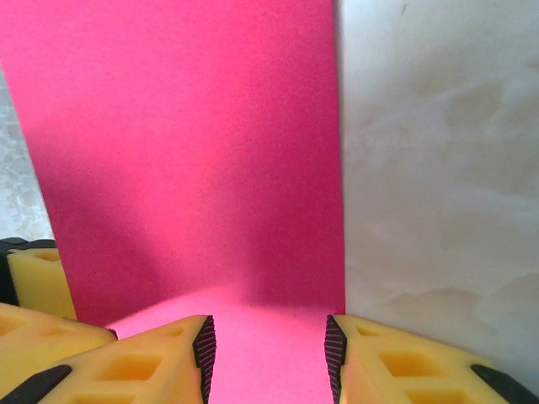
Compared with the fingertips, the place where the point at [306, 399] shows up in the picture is lower.
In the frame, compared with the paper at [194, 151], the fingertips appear lower.
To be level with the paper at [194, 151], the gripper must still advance 2.2 cm.
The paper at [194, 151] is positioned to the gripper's left.
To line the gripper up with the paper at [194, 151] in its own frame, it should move 2.2 cm left and 4.5 cm up.
